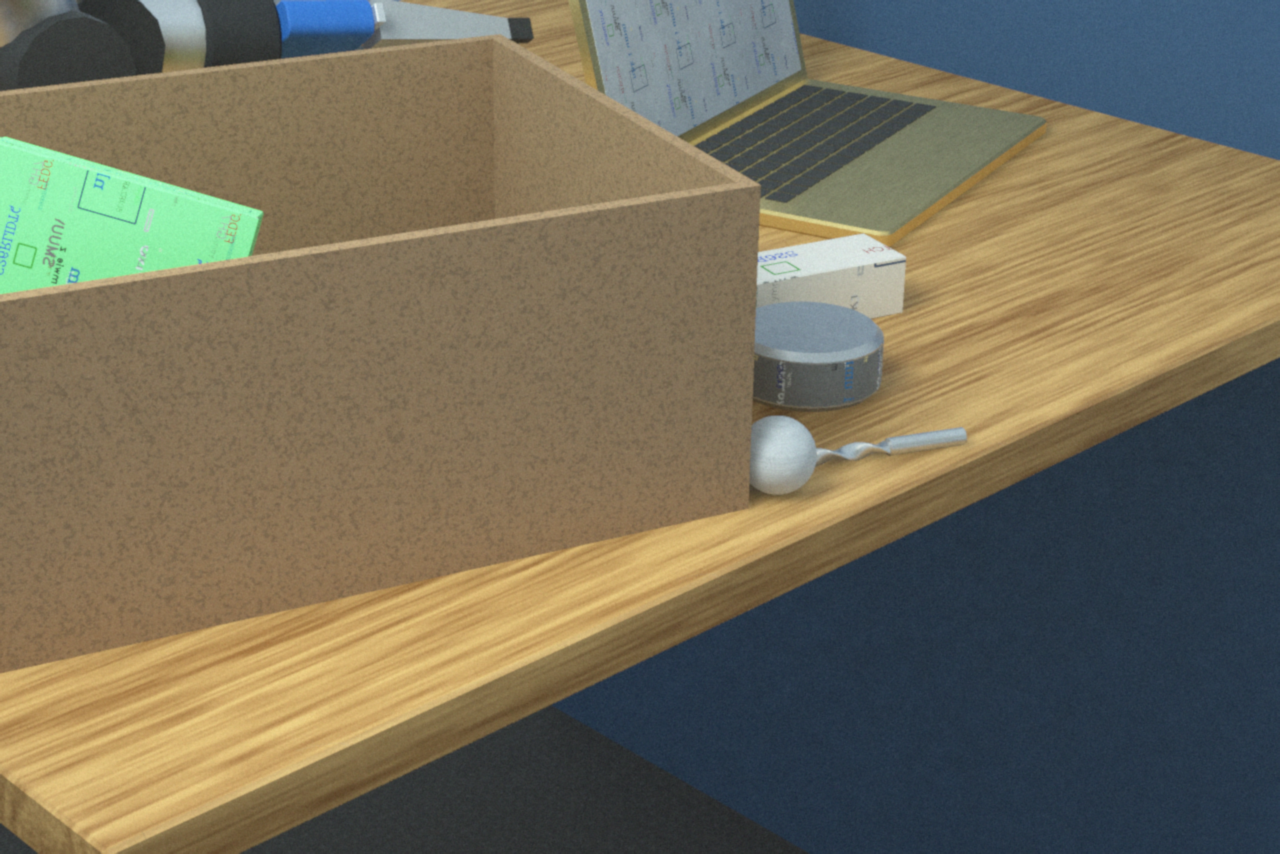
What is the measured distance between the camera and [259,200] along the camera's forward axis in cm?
129.3

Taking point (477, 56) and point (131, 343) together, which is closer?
point (131, 343)

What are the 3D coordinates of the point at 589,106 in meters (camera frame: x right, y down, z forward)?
(-0.027, -0.169, 1.223)

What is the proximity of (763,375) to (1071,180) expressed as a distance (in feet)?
1.549

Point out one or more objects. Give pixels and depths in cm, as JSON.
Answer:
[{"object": "ball", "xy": [780, 455], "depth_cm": 115.2}]

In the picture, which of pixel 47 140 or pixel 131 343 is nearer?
pixel 131 343

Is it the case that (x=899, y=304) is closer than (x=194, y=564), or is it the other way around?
(x=194, y=564)

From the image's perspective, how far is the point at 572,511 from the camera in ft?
3.645

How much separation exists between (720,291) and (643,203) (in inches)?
2.58

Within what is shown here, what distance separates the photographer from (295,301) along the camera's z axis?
1.001 metres

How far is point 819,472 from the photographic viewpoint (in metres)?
1.200

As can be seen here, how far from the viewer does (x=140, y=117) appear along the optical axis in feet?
4.079

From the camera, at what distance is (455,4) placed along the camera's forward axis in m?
2.076

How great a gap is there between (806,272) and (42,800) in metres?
0.607

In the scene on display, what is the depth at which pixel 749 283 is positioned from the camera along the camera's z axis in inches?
43.64

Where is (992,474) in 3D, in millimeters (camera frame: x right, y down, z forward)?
(189, 25, 1239)

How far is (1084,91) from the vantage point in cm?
180.4

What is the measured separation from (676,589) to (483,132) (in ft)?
1.227
